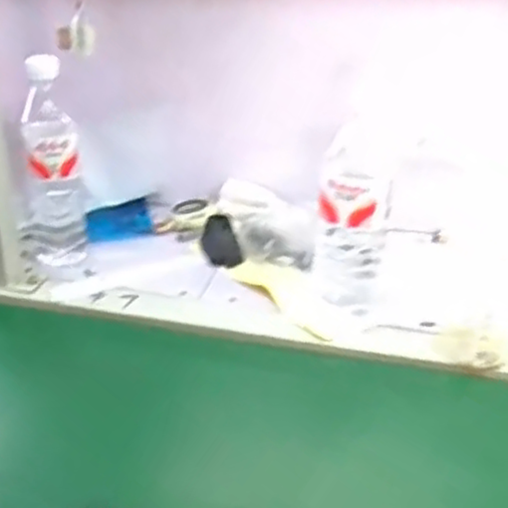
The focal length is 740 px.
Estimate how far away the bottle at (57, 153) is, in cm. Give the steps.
Edges: (40, 53), (65, 279)
Real size ≈ 25.3 cm
Size in the image = √((65 − 40)² + (279 − 53)²) = 227 px
Depth = focal length × real size / size in the image = 740 × 25.3 / 227 = 82.5 cm
